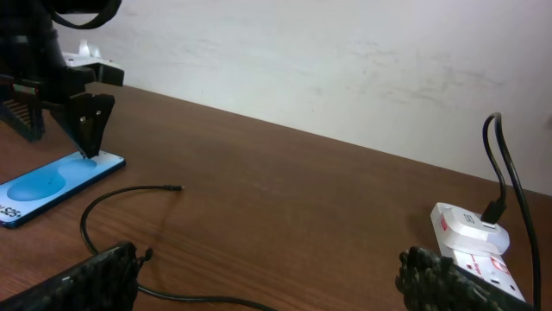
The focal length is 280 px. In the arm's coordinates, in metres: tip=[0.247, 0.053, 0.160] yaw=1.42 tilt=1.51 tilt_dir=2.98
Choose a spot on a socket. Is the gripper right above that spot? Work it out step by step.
Socket: at (487, 267)
Spot straight below the gripper: below the picture
Offset right in the picture ~ 0.265 m
Offset up in the picture ~ 0.152 m
Picture right, in the arm's axes = (cos(yaw), sin(yaw)) = (cos(1.42), sin(1.42)) = (0.150, 0.989)
Picture up, in the arm's axes = (-sin(yaw), cos(yaw)) = (-0.989, 0.150)
Move = offset right * picture right + offset up * picture up = 0.265 * (0.150, 0.989) + 0.152 * (-0.989, 0.150) = (-0.111, 0.285) m
Target = tip + move = (0.247, 0.053) + (-0.111, 0.285) = (0.136, 0.338) m
Length of the move = sqrt((-0.111)**2 + 0.285**2) = 0.306 m
Lined up (within 0.02 m)? 0.306 >= 0.02, so no
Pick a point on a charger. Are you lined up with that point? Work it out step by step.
Charger: at (84, 219)
Spot straight below the gripper: below the picture
Offset right in the picture ~ -0.194 m
Offset up in the picture ~ 0.173 m
Picture right, in the arm's axes = (cos(yaw), sin(yaw)) = (cos(1.42), sin(1.42)) = (0.150, 0.989)
Picture up, in the arm's axes = (-sin(yaw), cos(yaw)) = (-0.989, 0.150)
Move = offset right * picture right + offset up * picture up = -0.194 * (0.150, 0.989) + 0.173 * (-0.989, 0.150) = (-0.200, -0.166) m
Target = tip + move = (0.247, 0.053) + (-0.200, -0.166) = (0.047, -0.113) m
Length of the move = sqrt((-0.200)**2 + (-0.166)**2) = 0.260 m
Lined up (within 0.02 m)? 0.260 >= 0.02, so no
